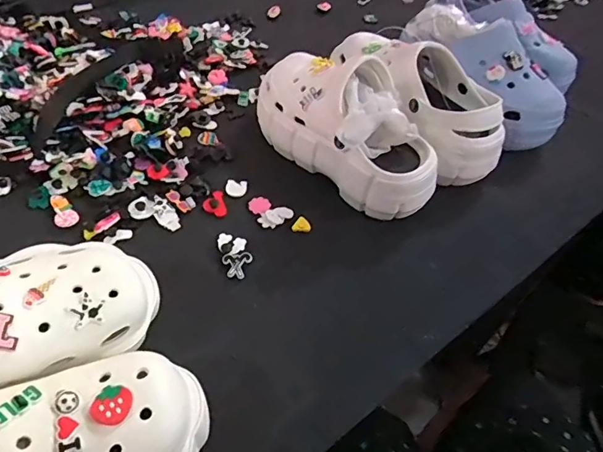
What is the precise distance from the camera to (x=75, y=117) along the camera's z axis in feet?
1.888

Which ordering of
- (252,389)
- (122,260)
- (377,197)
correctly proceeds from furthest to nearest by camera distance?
1. (377,197)
2. (252,389)
3. (122,260)

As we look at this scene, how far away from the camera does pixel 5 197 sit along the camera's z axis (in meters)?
0.515

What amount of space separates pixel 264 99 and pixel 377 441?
0.434 metres

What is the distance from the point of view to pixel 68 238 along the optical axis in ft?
1.581

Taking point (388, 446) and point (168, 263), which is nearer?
point (168, 263)

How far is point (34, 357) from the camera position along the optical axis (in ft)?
1.070

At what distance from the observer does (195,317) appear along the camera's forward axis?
0.465m

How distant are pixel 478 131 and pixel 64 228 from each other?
1.543 ft

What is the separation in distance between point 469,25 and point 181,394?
0.578 meters

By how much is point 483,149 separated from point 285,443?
37.9cm

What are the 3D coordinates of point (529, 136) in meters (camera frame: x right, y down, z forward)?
(0.299, -0.117, 0.607)

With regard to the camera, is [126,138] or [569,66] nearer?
[126,138]

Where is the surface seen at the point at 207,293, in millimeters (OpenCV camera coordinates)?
(-95, 68, 468)

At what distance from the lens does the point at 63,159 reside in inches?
21.20

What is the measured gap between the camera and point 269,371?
17.62 inches

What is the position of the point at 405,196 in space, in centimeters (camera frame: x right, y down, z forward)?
(11.0, -3.2, 49.0)

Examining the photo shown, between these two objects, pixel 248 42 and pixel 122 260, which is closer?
pixel 122 260

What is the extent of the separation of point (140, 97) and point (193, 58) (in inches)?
4.68

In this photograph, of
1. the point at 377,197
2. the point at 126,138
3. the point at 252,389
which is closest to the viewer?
the point at 252,389

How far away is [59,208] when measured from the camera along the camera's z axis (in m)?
0.502

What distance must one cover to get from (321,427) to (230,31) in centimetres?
62.1

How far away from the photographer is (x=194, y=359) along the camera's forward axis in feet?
1.503
